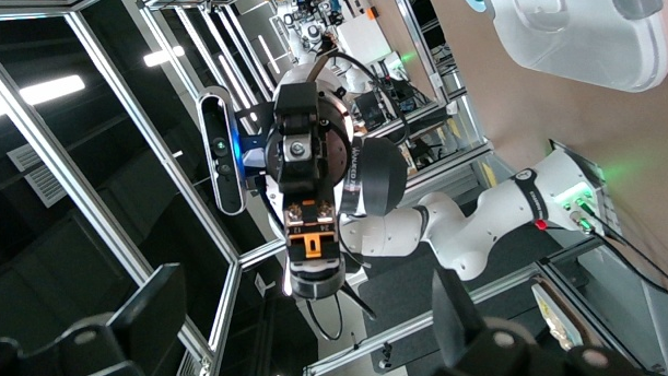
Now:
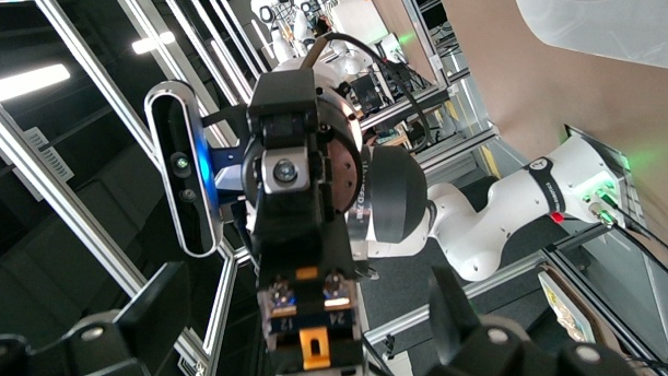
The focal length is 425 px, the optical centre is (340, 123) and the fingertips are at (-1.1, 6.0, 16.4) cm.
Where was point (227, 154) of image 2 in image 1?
[252, 140]
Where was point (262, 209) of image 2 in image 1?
[283, 171]
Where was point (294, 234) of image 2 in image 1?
[302, 184]
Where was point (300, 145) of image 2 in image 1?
[306, 133]
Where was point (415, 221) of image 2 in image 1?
[397, 198]
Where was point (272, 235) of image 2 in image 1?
[289, 184]
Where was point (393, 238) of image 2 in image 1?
[378, 210]
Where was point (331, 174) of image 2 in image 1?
[327, 153]
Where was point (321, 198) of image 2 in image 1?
[320, 166]
